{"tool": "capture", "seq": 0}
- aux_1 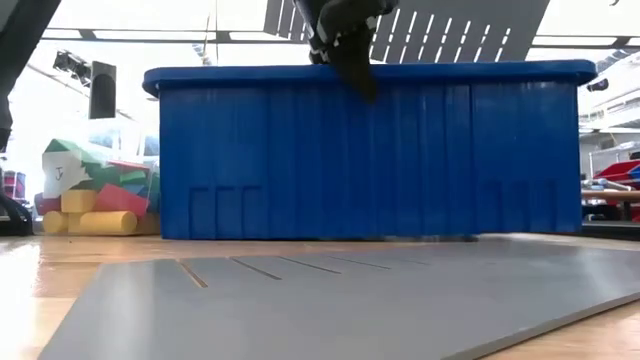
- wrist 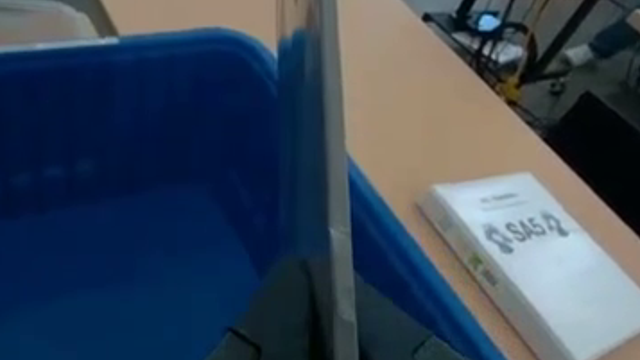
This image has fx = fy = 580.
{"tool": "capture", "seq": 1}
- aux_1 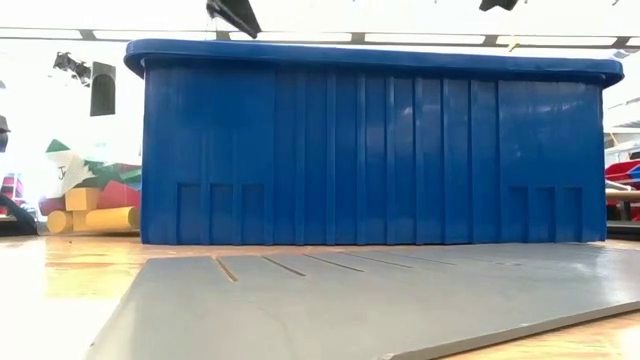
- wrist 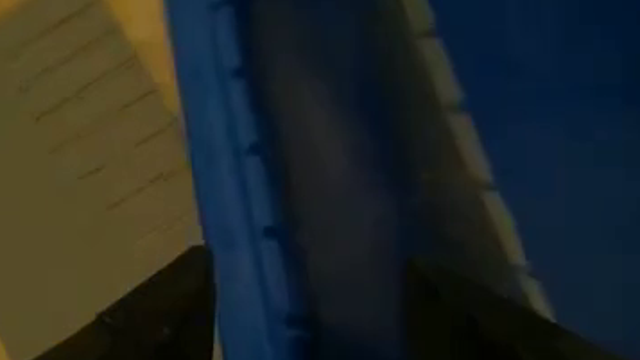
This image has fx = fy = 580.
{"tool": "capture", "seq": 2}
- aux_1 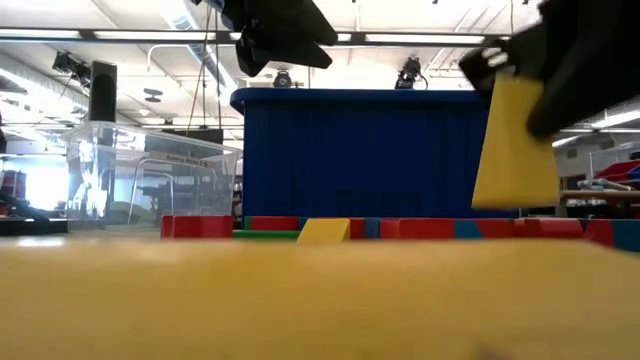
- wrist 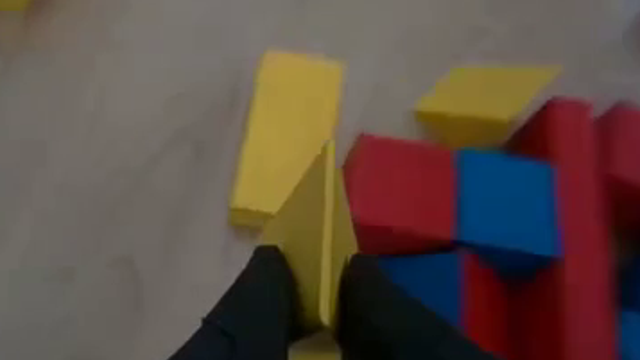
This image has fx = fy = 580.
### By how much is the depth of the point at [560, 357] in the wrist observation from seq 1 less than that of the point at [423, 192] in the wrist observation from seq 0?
82.3 centimeters

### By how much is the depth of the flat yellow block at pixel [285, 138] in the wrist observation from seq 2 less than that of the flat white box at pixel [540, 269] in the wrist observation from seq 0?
62.0 centimeters

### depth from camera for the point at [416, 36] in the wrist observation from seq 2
23.5 centimeters

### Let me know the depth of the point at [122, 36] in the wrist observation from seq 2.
21.1 centimeters

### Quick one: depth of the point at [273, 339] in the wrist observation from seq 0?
7.1 centimeters

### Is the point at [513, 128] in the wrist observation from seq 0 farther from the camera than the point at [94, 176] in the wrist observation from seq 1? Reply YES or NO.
YES

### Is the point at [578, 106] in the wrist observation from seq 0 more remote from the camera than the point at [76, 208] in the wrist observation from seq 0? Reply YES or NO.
YES

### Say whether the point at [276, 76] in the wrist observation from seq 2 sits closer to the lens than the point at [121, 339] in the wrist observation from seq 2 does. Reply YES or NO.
NO

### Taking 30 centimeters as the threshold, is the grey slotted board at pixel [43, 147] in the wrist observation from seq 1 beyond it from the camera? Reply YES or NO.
YES

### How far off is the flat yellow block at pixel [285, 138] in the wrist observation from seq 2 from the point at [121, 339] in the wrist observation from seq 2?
8.0 centimeters

